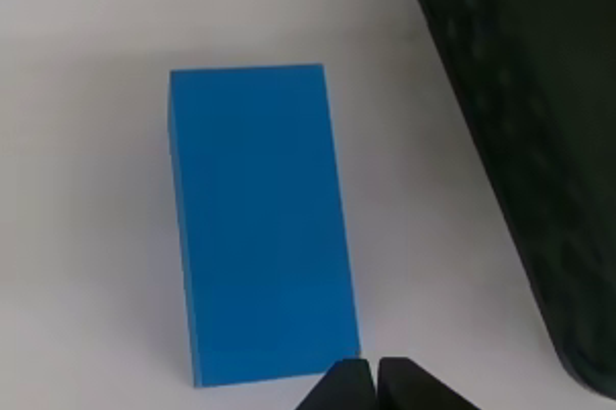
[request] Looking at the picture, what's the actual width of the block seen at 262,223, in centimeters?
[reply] around 4.2 centimeters
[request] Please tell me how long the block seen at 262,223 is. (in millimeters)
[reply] around 79 millimeters
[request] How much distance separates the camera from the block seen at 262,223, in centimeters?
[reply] around 20.2 centimeters
